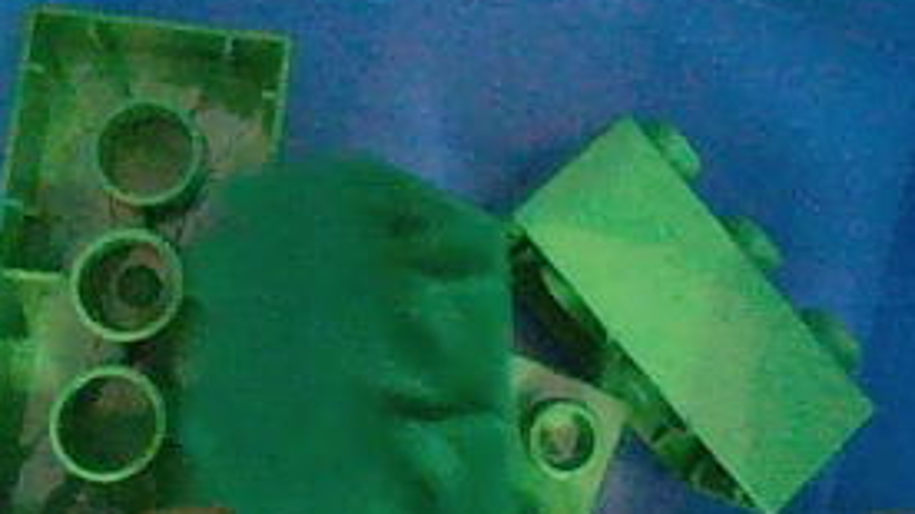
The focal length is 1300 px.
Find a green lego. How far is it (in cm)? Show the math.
Pixel: (737, 389)
Edge pixels: (561, 169), (818, 468)
Size in pixels = √((818 − 561)² + (468 − 169)²) = 394 px
Real size ≈ 4.7 cm
Distance = focal length × real size / size in pixels = 1300 × 4.7 / 394 = 15.5 cm
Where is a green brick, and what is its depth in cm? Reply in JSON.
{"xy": [134, 111], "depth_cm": 15.3}
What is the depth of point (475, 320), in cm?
12.5
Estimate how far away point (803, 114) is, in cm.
19.4
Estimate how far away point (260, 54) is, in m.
0.162
